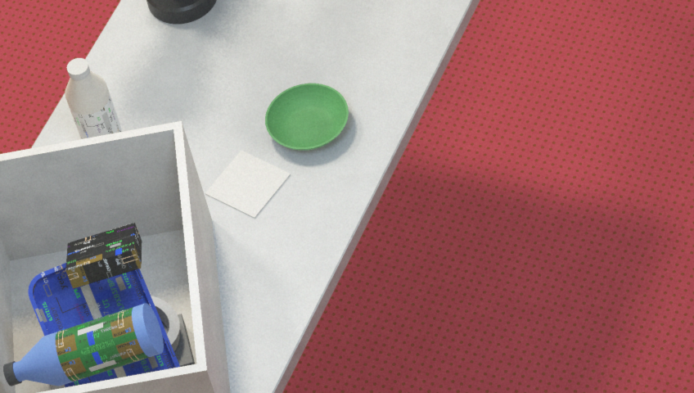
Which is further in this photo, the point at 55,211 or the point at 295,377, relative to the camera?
the point at 295,377

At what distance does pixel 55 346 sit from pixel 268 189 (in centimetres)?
45.2

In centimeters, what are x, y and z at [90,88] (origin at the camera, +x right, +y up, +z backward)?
(-35.7, 15.1, -337.4)

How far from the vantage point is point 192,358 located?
3.216 meters

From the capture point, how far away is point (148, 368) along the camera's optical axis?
3.174 meters

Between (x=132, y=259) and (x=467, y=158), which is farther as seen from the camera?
(x=467, y=158)

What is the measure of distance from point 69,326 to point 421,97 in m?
0.633

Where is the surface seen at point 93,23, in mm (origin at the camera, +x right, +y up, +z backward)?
(-468, 320, -4478)

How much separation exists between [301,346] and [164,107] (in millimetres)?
472

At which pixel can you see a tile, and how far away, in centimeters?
(247,184), 341.0 centimeters

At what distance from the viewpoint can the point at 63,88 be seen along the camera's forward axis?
439.3cm

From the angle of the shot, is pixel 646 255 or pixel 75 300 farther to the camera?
pixel 646 255

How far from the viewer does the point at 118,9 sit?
11.975ft

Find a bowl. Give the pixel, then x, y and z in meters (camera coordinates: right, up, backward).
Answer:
(306, 116), at (-0.058, 0.114, -3.468)

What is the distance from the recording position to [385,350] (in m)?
3.953

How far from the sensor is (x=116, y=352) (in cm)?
307.6

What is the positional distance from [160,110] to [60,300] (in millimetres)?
435

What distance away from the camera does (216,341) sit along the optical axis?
3145 mm

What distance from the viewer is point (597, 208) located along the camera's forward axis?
13.341ft
